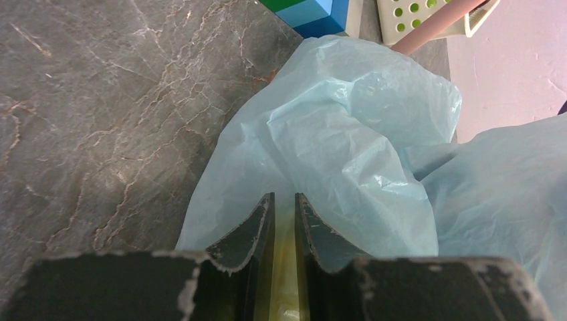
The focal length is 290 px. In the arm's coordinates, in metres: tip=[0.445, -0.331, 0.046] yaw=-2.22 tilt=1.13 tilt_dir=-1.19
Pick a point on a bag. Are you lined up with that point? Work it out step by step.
Bag: pixel (348, 147)
Spot straight below the gripper: (284, 197)
Gap right in the picture ~ 0.013 m
Gap up in the picture ~ 0.025 m
Picture right, in the arm's axes = (cos(yaw), sin(yaw)) = (cos(-2.22), sin(-2.22)) = (-0.605, -0.797)
Picture up, in the arm's axes = (-sin(yaw), cos(yaw)) = (0.797, -0.605)
Move = gap right * picture right + gap up * picture up = 0.013 * (-0.605, -0.797) + 0.025 * (0.797, -0.605) = (0.012, -0.025) m
Target = tip + move = (0.445, -0.331) + (0.012, -0.025) = (0.457, -0.356) m
Distance to move = sqrt(0.012**2 + (-0.025)**2) = 0.028 m
Lined up (within 0.02 m)? 0.028 >= 0.02, so no
